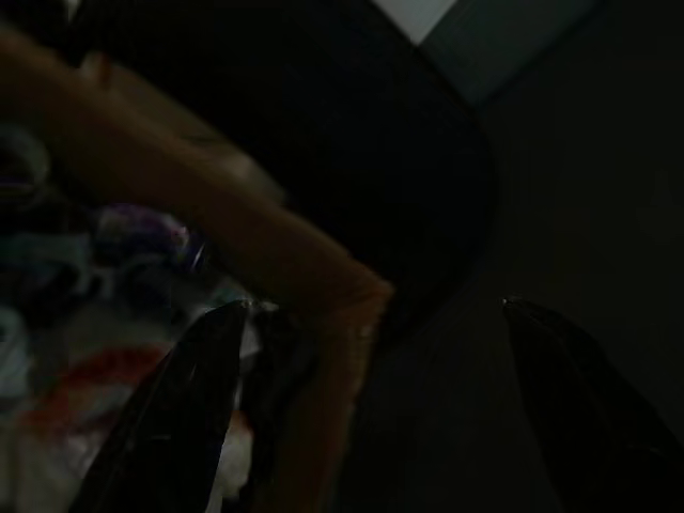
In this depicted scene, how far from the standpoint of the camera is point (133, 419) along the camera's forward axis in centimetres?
6.9

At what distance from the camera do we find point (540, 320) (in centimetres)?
9.2

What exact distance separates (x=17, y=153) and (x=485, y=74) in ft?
1.431

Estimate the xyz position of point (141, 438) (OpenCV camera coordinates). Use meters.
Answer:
(-0.030, 0.028, 0.065)

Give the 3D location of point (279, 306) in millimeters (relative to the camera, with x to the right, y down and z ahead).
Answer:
(-68, 60, 471)

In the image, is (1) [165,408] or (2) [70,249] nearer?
(1) [165,408]

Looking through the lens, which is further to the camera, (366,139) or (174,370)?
(366,139)

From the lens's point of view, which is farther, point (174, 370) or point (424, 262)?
point (424, 262)

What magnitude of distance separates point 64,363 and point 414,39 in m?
0.392

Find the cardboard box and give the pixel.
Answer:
(266,258)

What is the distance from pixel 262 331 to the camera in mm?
427

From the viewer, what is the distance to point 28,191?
0.369 m

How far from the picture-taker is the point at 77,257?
14.16 inches

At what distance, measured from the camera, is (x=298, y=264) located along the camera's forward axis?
0.400 meters

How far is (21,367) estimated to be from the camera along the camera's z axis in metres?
0.290

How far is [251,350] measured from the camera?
1.319 ft

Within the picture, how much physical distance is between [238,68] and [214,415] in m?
0.382

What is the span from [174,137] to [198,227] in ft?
0.314
